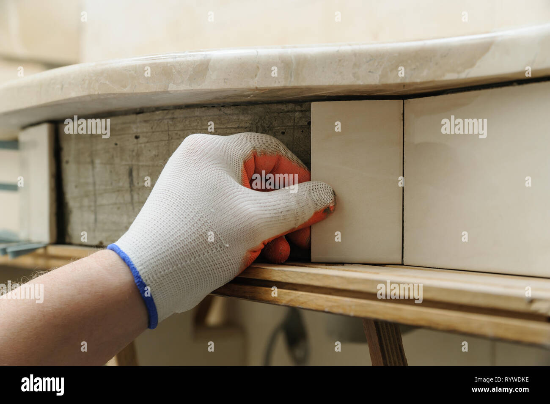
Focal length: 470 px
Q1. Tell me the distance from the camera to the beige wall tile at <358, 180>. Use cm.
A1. About 39.5 cm.

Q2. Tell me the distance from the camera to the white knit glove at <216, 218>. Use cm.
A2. About 35.0 cm.

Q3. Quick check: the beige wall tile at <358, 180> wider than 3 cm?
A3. Yes.

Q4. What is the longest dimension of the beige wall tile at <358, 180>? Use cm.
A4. About 13.5 cm.

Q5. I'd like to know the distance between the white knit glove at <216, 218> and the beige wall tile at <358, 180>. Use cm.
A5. About 12.7 cm.

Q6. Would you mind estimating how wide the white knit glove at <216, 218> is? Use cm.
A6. About 10.1 cm.

